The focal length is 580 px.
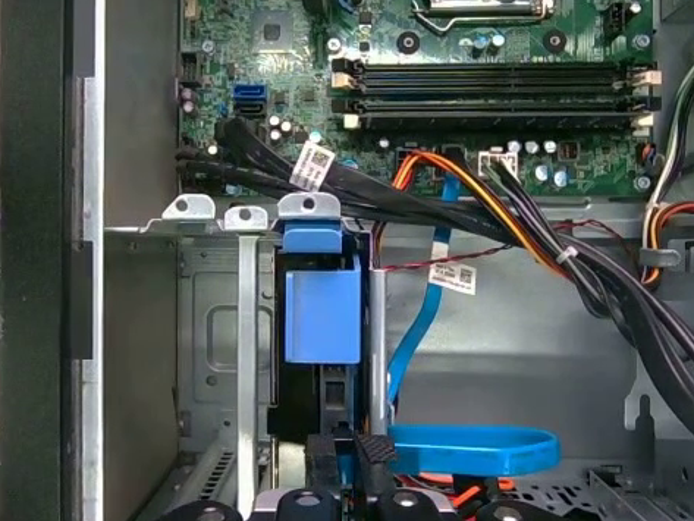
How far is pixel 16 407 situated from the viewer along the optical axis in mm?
149

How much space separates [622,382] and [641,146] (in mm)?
127

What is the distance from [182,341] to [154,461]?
7.2 cm

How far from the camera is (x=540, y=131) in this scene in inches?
11.83

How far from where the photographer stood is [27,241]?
0.483 feet

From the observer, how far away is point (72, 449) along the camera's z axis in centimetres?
15.4

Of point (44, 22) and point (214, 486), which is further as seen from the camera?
point (214, 486)

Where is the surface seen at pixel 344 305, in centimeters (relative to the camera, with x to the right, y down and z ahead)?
(-0.1, 1.3, 16.6)

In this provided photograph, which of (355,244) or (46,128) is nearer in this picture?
(46,128)

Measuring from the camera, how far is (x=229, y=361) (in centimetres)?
32.2

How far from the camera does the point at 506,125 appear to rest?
0.960ft

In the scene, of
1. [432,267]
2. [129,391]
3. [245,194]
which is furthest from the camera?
[245,194]

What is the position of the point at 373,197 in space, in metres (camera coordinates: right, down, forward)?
(0.011, -0.026, 0.239)

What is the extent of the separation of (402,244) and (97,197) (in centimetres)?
18.8

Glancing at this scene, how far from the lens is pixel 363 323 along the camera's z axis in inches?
6.98

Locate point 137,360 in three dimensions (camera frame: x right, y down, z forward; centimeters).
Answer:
(-9.1, 4.3, 24.7)

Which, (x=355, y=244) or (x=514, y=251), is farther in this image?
(x=514, y=251)

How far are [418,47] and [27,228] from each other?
0.739 ft

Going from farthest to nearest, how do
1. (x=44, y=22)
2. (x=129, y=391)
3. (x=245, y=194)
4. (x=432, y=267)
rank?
(x=245, y=194) > (x=432, y=267) > (x=129, y=391) > (x=44, y=22)

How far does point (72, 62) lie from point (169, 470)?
0.217m

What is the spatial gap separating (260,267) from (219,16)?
193 mm

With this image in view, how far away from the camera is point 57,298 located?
0.148 m

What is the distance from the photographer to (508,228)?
0.832 feet
